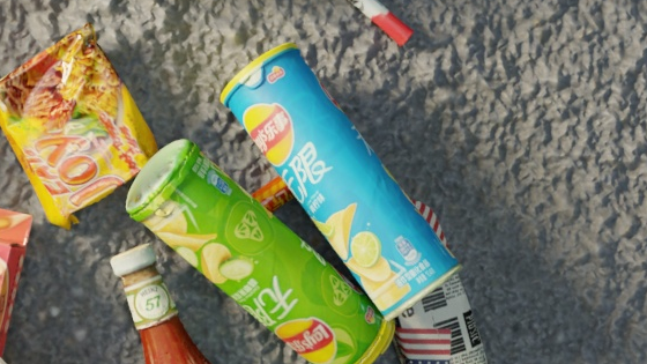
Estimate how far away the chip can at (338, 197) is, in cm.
78.9
